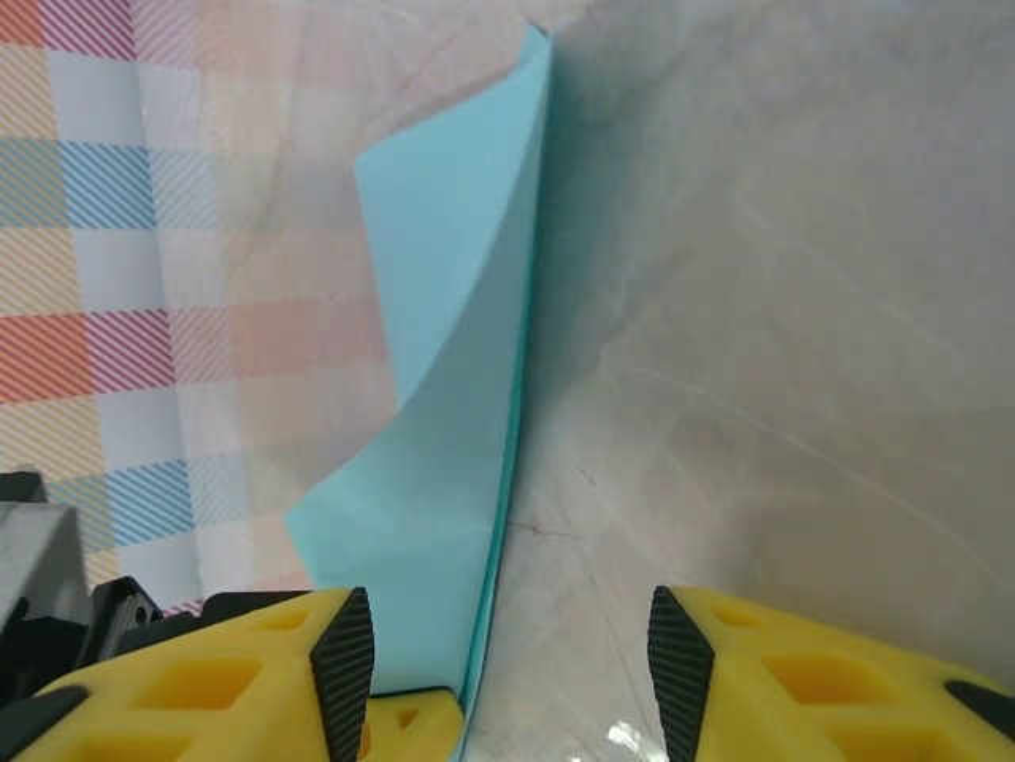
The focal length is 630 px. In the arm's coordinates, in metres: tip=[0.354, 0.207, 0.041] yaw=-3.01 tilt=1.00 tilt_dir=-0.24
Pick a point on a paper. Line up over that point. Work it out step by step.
Paper: pixel (403, 524)
Spot straight below the gripper: (647, 568)
Offset right in the picture: about -0.051 m
Offset up in the picture: about -0.002 m
Picture right, in the arm's axes = (cos(yaw), sin(yaw)) = (cos(-3.01), sin(-3.01)) = (-0.991, -0.131)
Picture up, in the arm's axes = (-sin(yaw), cos(yaw)) = (0.131, -0.991)
Move = offset right * picture right + offset up * picture up = -0.051 * (-0.991, -0.131) + (-0.002) * (0.131, -0.991) = (0.050, 0.009) m
Target = tip + move = (0.354, 0.207) + (0.050, 0.009) = (0.404, 0.216) m
Distance to move = sqrt(0.050^2 + 0.009^2) = 0.051 m
Lined up before moving (within 0.02 m)? 0.051 >= 0.02, so no
